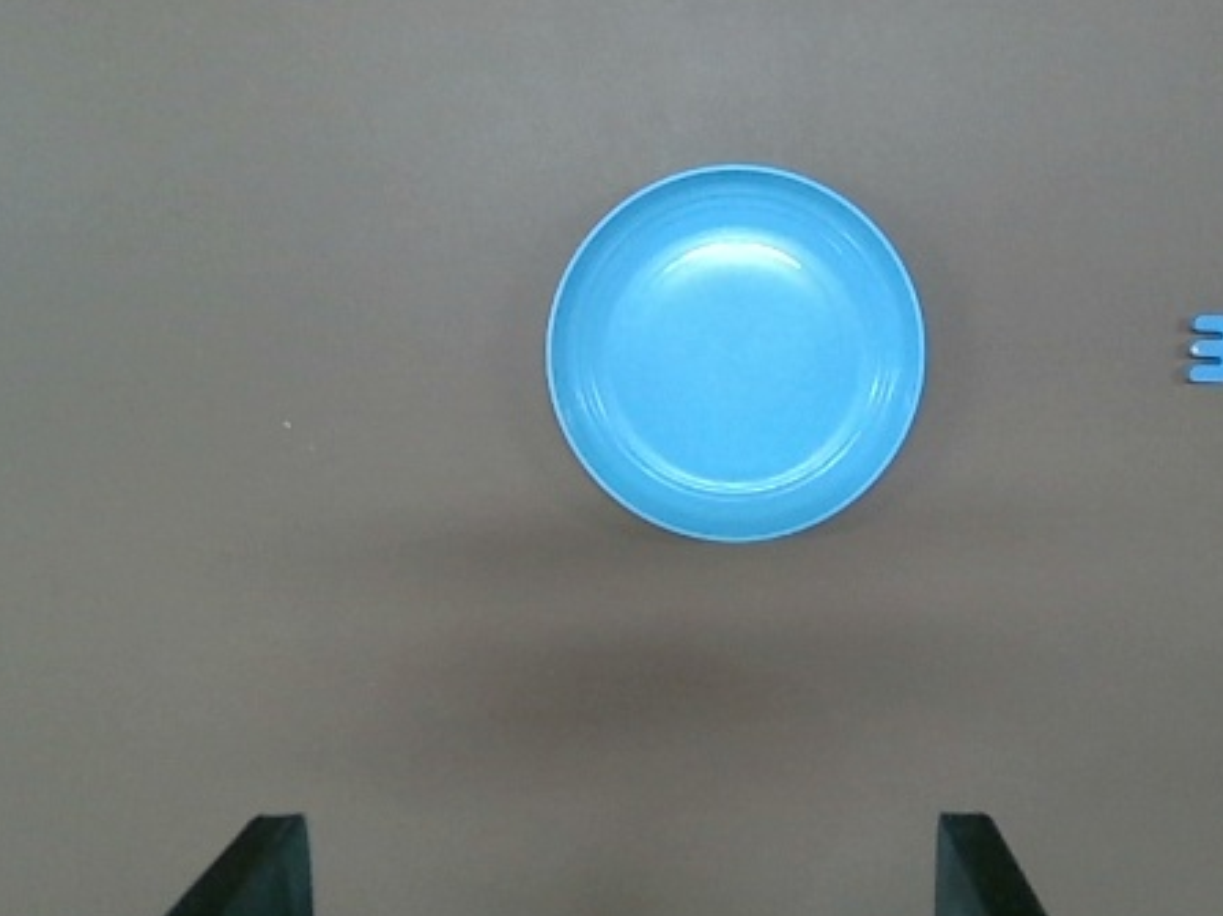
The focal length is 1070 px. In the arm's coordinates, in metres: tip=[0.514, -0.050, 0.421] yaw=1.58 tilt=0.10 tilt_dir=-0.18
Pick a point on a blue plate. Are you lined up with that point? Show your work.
Blue plate: pixel (736, 349)
Going straight down, the gripper lands at: (689, 406)
Error right in the image ≈ 0.026 m
Error up in the image ≈ 0.030 m
Image right, in the arm's axes = (cos(yaw), sin(yaw)) = (cos(1.58), sin(1.58)) = (-0.009, 1.000)
Image up, in the arm's axes = (-sin(yaw), cos(yaw)) = (-1.000, -0.009)
Move = error right · image right + error up · image up = 0.026 · (-0.009, 1.000) + 0.030 · (-1.000, -0.009) = (-0.030, 0.026) m
Target = tip + move = (0.514, -0.050) + (-0.030, 0.026) = (0.484, -0.024) m
Length of the move = √((-0.030)² + 0.026²) = 0.040 m
Lined up (within 0.02 m)? 0.040 ≥ 0.02, so no
